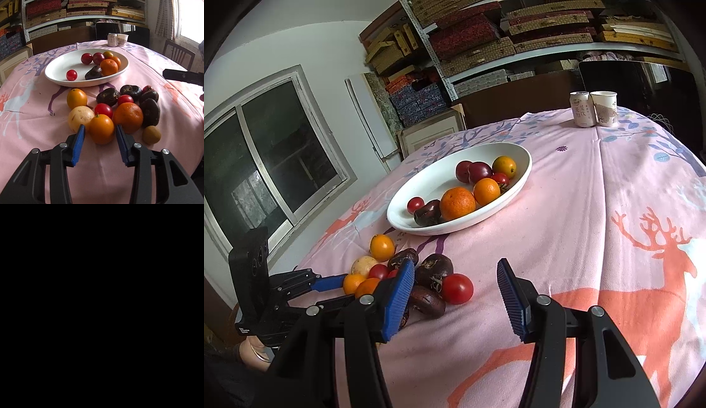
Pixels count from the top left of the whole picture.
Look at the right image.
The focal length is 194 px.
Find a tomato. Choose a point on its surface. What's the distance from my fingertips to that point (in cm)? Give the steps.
Where the fingertips would meet: pixel (458, 267), depth ≈ 12.9 cm
Tomato: pixel (456, 288), depth ≈ 15.4 cm
Forward = object depth - fingertip depth = 15.4 - 12.9 = 2.5 cm
Right of the fingertips ≈ -0.1 cm
Down from the fingertips ≈ 2.6 cm
Total distance = sqrt(forward^2 + right^2 + down^2) = sqrt(2.5^2 + (-0.1)^2 + 2.6^2) = 3.6 cm
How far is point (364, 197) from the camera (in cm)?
54.8
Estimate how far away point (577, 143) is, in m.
0.321
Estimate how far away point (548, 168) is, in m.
0.289
